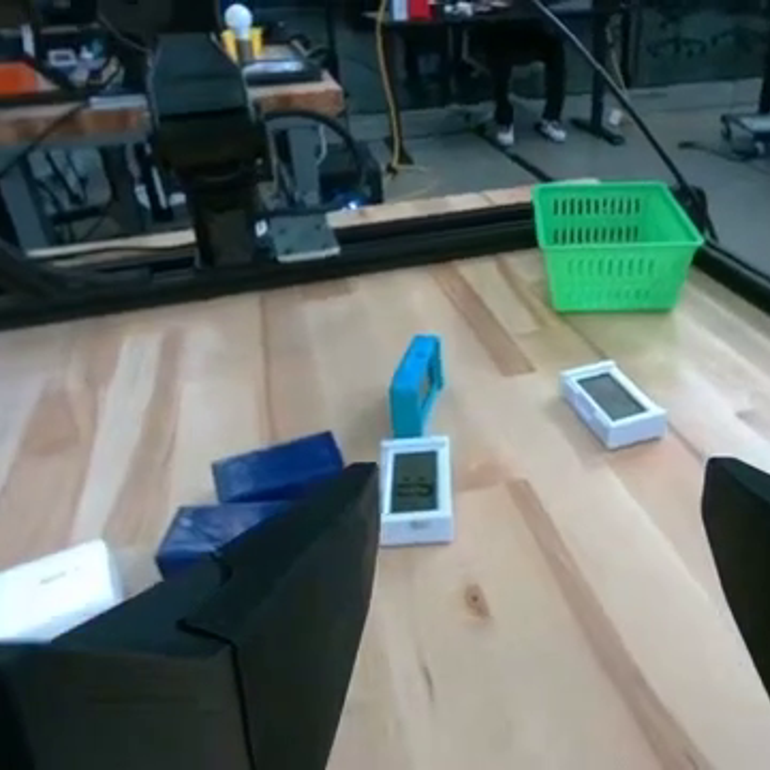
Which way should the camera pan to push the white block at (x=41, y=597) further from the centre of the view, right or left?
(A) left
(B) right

B

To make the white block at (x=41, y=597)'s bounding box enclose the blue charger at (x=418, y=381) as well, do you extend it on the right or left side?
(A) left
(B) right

B

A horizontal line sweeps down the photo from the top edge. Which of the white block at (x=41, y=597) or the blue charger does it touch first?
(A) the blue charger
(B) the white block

A

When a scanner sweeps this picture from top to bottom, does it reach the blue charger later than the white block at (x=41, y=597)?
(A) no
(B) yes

A

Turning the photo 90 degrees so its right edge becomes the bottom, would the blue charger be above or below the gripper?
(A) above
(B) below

A

